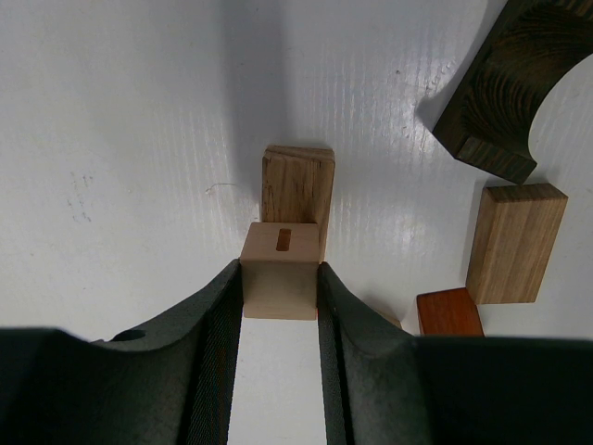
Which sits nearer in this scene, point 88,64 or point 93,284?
point 88,64

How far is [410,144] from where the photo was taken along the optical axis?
6.07 inches

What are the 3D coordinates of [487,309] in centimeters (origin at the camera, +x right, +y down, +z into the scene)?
(10.8, 4.7, 20.2)

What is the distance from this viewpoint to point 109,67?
143 millimetres

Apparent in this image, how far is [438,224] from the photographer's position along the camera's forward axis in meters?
0.174

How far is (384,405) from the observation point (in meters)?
0.049

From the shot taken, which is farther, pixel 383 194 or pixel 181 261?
pixel 181 261

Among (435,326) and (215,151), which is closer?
(215,151)

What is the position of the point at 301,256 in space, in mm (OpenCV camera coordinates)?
(2, 12, 135)

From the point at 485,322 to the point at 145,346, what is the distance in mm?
200

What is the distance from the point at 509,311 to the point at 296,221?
0.137m

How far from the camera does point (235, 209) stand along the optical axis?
0.175 meters

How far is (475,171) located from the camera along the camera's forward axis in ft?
0.523

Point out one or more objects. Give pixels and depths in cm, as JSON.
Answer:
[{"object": "dark brown arch", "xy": [496, 92], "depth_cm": 12.8}, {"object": "tan bar", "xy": [517, 243], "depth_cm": 16.1}, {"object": "tan oak block", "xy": [296, 181], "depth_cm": 15.0}, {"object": "light tan cube", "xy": [281, 269], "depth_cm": 13.5}, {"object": "reddish-brown wedge", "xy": [449, 311], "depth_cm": 19.4}]

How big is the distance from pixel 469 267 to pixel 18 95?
22.3 centimetres

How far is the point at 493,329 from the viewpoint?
8.25 inches

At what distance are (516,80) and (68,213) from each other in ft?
0.672

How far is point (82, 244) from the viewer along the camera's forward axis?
19.1 cm
